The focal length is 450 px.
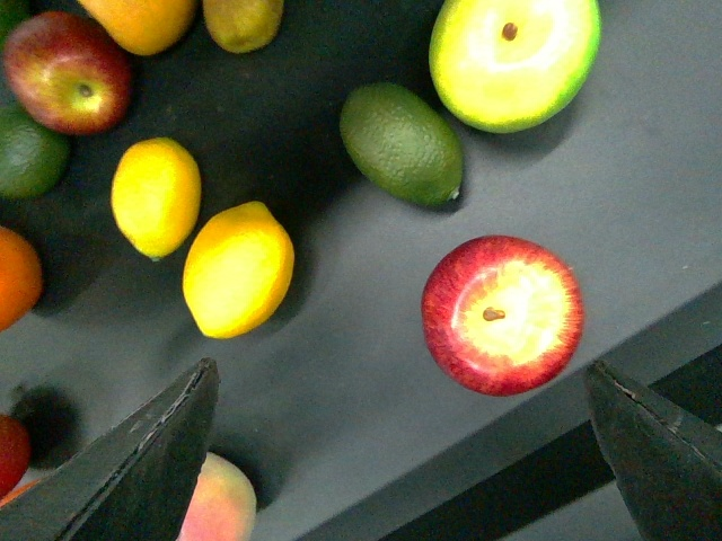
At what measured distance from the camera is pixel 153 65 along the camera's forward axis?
12.80 inches

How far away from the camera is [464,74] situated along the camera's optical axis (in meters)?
0.213

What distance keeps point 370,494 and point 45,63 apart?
1.150 feet

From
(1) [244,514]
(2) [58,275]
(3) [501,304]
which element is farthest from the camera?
(2) [58,275]

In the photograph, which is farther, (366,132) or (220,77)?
(220,77)

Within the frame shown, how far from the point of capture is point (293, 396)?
30.8 centimetres

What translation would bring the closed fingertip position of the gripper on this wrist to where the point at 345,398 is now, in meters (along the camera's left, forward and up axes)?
(0.018, 0.197, -0.059)

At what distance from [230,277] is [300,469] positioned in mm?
146

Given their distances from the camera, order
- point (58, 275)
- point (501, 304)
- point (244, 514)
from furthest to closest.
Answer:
point (58, 275) → point (244, 514) → point (501, 304)

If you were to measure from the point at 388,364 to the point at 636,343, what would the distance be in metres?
0.143

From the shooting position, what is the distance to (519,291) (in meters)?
0.211

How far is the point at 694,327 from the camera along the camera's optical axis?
0.241 metres

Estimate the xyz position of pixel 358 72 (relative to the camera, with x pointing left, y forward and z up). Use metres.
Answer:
(0.002, 0.283, 0.129)

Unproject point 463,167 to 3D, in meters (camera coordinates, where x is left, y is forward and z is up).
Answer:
(-0.060, 0.265, 0.064)

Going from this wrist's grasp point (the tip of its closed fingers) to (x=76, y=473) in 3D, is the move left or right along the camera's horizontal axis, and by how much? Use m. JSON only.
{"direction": "left", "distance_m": 0.050}

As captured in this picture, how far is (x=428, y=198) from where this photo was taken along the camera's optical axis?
0.242 metres

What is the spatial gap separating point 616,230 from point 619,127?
0.056 m

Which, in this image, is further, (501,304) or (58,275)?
(58,275)

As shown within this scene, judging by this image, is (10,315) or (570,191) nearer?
(570,191)

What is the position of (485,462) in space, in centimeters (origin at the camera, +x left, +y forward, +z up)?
(-7.6, 27.5, -11.5)

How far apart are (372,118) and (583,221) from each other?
13.0 cm

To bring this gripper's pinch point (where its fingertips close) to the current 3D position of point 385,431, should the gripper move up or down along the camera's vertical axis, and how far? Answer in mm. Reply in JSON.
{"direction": "down", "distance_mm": 79}

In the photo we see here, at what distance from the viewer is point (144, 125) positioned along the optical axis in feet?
1.084

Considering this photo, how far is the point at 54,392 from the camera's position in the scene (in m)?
0.368

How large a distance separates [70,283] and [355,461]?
267 mm

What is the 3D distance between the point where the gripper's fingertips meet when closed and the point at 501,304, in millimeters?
126

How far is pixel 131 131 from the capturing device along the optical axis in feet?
1.095
